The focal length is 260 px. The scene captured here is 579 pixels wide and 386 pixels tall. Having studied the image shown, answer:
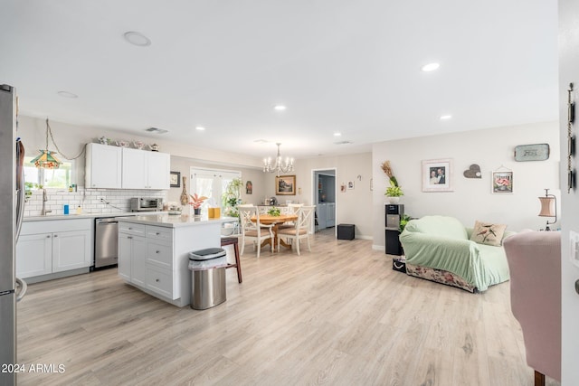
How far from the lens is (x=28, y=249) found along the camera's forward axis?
11.5 feet

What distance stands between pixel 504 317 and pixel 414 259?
4.04 feet

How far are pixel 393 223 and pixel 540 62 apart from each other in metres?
3.33

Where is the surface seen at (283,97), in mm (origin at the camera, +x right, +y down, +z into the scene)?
(-72, -1170, 3170)

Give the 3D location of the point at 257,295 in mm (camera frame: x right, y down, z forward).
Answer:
(-387, 1232, 3129)

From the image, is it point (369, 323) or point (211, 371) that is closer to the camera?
point (211, 371)

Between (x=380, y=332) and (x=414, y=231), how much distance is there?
6.73 feet

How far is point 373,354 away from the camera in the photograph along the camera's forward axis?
77.7 inches

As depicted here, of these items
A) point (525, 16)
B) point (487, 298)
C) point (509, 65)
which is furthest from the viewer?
point (487, 298)

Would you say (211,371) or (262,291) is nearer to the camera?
(211,371)

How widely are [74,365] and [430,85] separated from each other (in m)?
4.01

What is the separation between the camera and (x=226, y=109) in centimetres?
363

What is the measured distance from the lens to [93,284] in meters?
3.52

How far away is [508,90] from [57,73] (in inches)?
190

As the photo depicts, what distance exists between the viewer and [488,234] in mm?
4027

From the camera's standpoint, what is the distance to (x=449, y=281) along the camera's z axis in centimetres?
341

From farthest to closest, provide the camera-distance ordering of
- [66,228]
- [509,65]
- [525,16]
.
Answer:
1. [66,228]
2. [509,65]
3. [525,16]

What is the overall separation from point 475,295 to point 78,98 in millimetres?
5423

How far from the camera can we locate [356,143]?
230 inches

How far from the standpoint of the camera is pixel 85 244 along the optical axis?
4.03 meters

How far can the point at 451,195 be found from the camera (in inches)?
194

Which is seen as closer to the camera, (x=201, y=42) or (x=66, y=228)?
(x=201, y=42)

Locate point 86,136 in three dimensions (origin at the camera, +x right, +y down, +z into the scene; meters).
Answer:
(-3.57, -1.00, 4.56)
